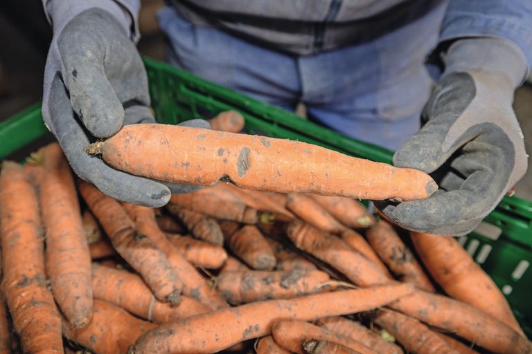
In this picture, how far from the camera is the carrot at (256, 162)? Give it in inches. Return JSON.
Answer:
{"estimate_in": 15.6}
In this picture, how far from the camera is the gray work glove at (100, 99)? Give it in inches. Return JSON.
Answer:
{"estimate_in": 14.2}
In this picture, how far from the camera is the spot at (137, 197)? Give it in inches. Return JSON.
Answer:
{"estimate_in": 15.1}
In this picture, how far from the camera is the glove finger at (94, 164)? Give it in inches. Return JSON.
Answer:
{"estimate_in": 15.1}
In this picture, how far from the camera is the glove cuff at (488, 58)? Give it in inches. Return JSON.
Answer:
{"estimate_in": 18.8}
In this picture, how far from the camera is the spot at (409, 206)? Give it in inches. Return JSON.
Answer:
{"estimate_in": 15.7}
